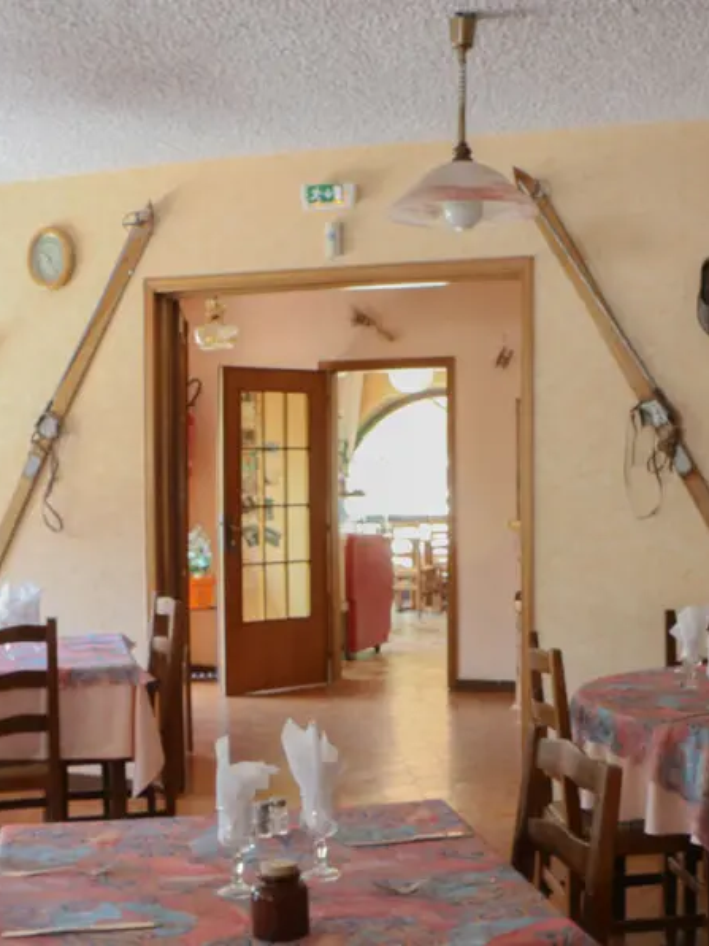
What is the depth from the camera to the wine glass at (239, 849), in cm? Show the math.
Edge pixels: (236, 803), (236, 899)
Real size parallel to the image plane ≈ 16.9 cm
Apparent size = 899 − 803 = 96 px
Focal length ≈ 1310 px
Depth = focal length × real size ÷ apparent size = 1310 × 16.9 ÷ 96 = 230.6 cm
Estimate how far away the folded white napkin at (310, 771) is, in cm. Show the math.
Edge pixels: (294, 720), (323, 812)
Real size parallel to the image plane ≈ 17.1 cm
Apparent size = √((323 − 294)² + (812 − 720)²) = 96 px
Depth = focal length × real size ÷ apparent size = 1310 × 17.1 ÷ 96 = 233.3 cm
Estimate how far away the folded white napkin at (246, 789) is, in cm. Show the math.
Edge pixels: (228, 737), (228, 846)
Real size parallel to the image plane ≈ 19.1 cm
Apparent size = 846 − 737 = 109 px
Depth = focal length × real size ÷ apparent size = 1310 × 19.1 ÷ 109 = 229.6 cm
